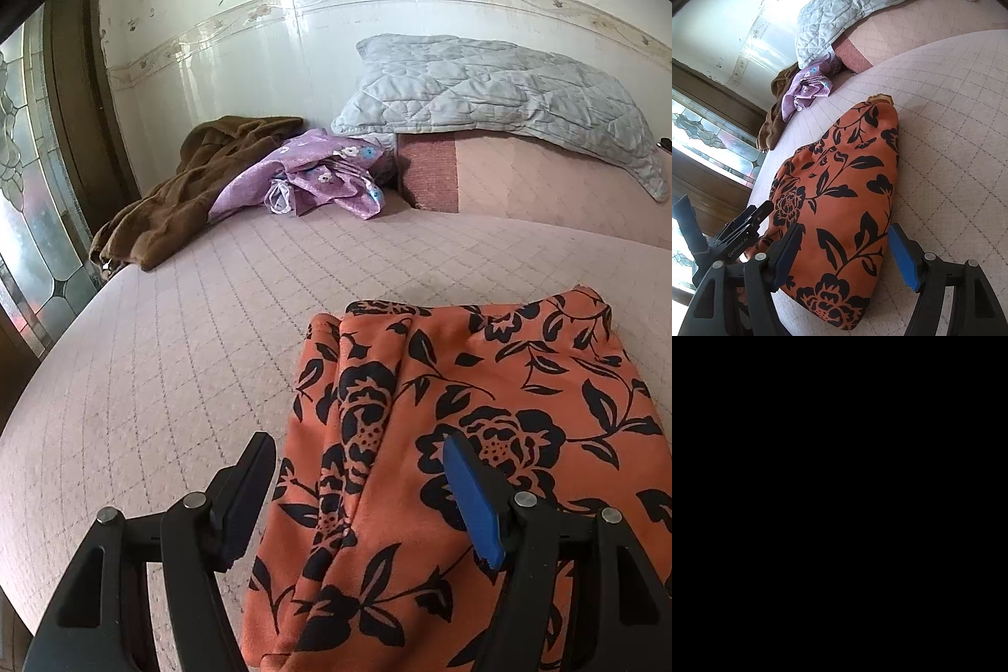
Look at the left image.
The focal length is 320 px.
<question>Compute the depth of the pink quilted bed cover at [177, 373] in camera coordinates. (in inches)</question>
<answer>Around 10.6 in.</answer>
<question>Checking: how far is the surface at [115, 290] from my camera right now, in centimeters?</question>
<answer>Around 44.4 cm.</answer>
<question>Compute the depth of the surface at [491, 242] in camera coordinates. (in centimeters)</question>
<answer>Around 37.8 cm.</answer>
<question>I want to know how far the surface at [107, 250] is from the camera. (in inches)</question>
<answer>Around 19.0 in.</answer>
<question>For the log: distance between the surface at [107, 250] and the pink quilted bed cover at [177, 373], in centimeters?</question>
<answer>Around 41.3 cm.</answer>
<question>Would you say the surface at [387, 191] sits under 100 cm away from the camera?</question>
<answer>Yes.</answer>
